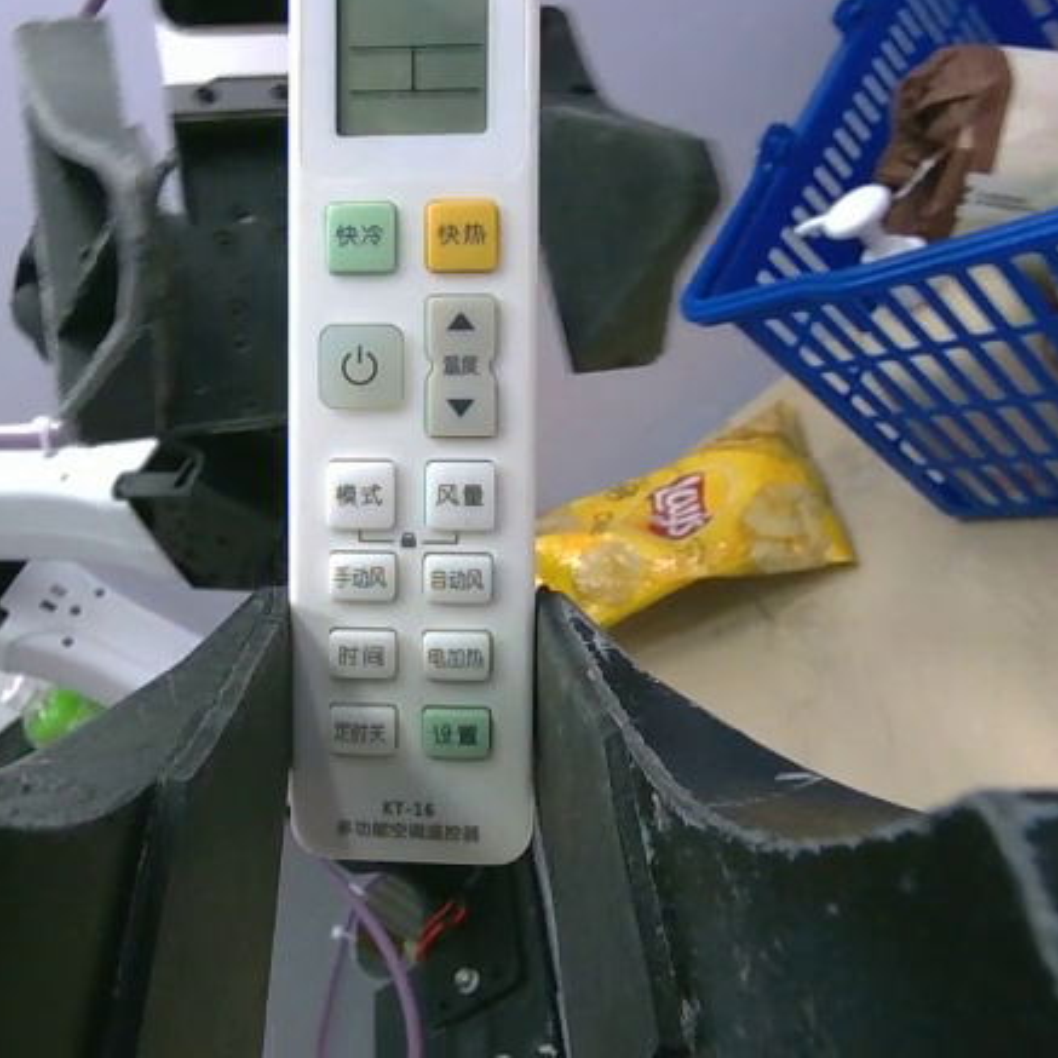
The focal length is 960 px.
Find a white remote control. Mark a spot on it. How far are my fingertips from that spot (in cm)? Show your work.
Where the fingertips would meet: pixel (417, 606), depth ≈ 14.9 cm
White remote control: pixel (415, 10), depth ≈ 12.8 cm
Forward = object depth - fingertip depth = 12.8 - 14.9 = -2.1 cm
Right of the fingertips ≈ 0.0 cm
Down from the fingertips ≈ -8.3 cm
Distance = sqrt(forward^2 + right^2 + down^2) = sqrt((-2.1)^2 + 0.0^2 + (-8.3)^2) = 8.6 cm
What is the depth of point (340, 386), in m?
0.130
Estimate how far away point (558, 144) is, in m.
0.206
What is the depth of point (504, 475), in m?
0.130
